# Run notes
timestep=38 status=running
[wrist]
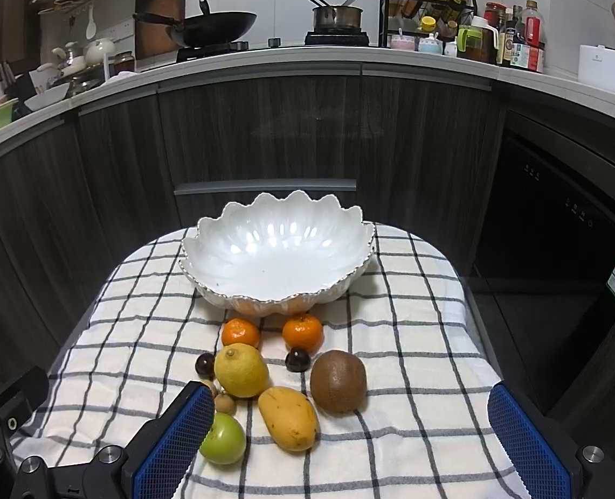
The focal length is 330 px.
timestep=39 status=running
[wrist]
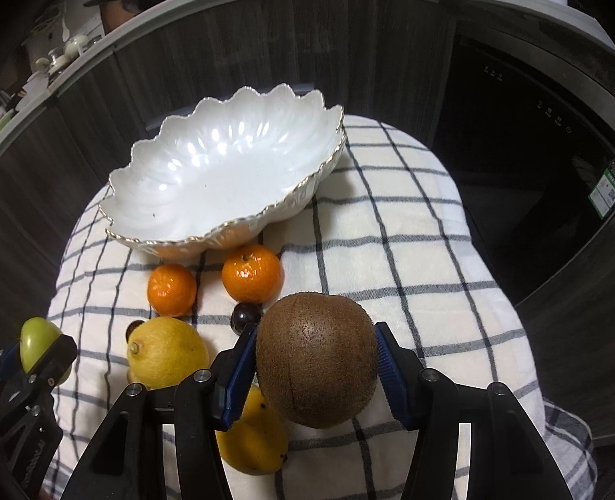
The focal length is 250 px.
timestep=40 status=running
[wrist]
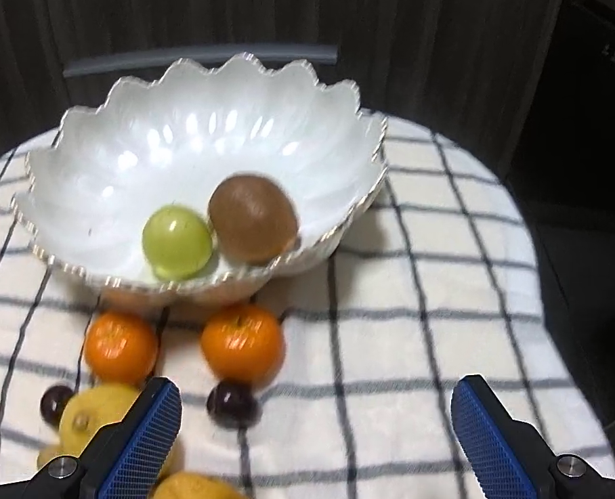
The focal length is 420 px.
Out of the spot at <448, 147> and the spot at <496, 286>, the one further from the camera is the spot at <448, 147>.
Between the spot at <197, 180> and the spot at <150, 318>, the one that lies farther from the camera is the spot at <197, 180>.
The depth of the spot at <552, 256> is 0.709 metres.
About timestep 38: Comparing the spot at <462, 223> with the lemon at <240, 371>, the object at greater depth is the spot at <462, 223>.
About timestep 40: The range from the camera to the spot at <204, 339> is 0.228 metres.
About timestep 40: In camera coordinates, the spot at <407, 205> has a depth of 0.346 metres.
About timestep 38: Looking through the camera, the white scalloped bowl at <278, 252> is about 0.558 metres away.
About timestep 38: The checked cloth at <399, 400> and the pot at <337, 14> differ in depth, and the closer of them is the checked cloth.
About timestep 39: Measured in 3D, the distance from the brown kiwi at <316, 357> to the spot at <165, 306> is 0.147 metres.
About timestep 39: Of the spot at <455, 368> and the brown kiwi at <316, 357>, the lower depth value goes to the brown kiwi at <316, 357>.
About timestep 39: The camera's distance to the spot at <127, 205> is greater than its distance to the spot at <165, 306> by 0.063 metres.
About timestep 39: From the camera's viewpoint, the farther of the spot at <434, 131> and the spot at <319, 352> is the spot at <434, 131>.
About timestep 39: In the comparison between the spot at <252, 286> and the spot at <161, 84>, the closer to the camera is the spot at <252, 286>.
